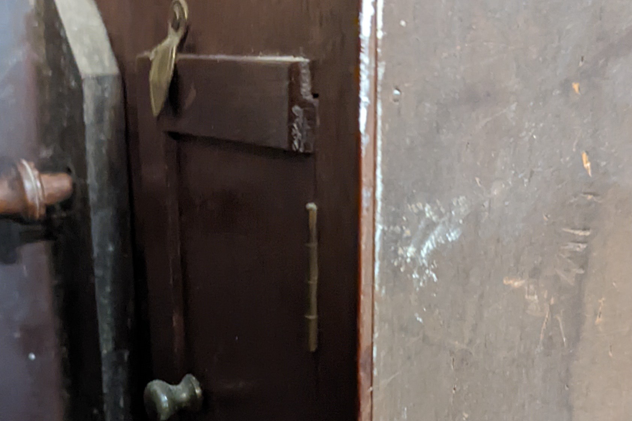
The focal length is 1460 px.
* **depth to the wooden plank located at (245, 101):** 89.8 cm
* **the surface at (91, 341)/the surface at (307, 42) farther from lens:** the surface at (91, 341)
* **spatial distance the wooden plank located at (245, 101) to the surface at (485, 317):** 19.8 cm
* **the surface at (485, 317) z distance from camera:** 89.0 cm
* **the surface at (347, 391) observed depth:** 86.3 cm
